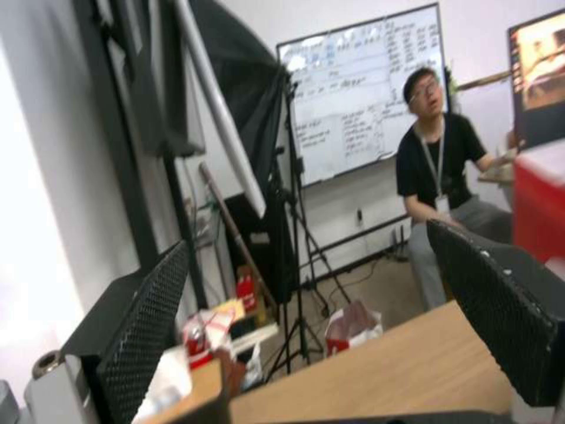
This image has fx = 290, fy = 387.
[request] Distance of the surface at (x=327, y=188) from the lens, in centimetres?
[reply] 272.0 centimetres
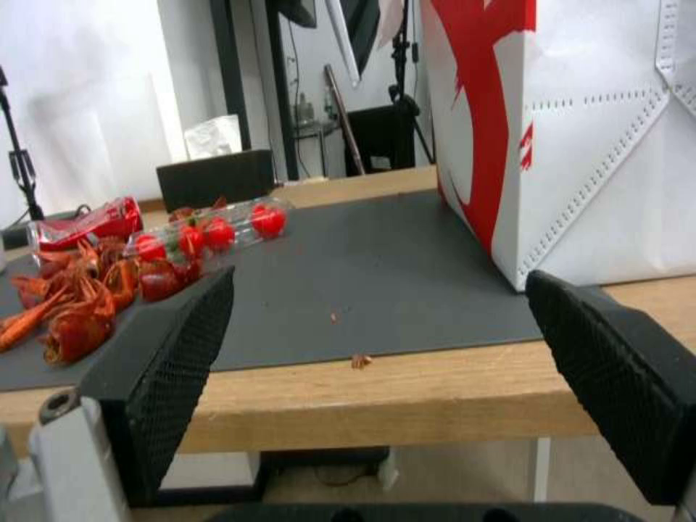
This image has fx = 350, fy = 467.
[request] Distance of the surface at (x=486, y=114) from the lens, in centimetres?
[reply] 26.1 centimetres
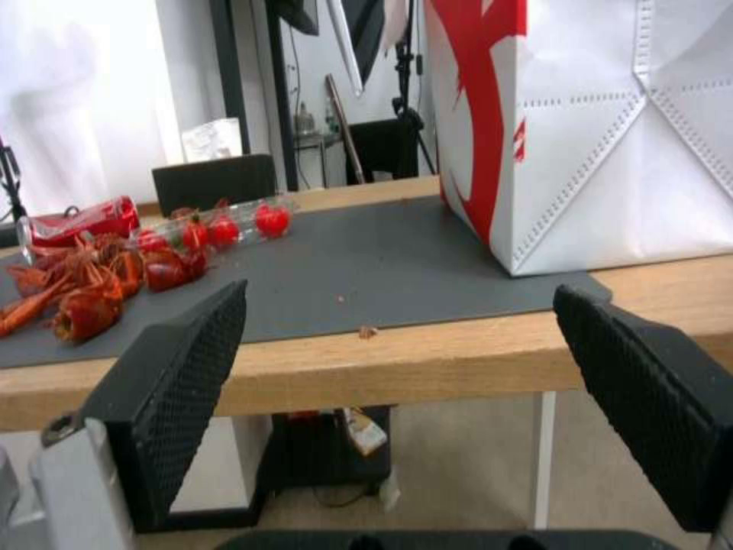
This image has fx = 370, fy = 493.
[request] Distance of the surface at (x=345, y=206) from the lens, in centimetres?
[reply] 64.5 centimetres
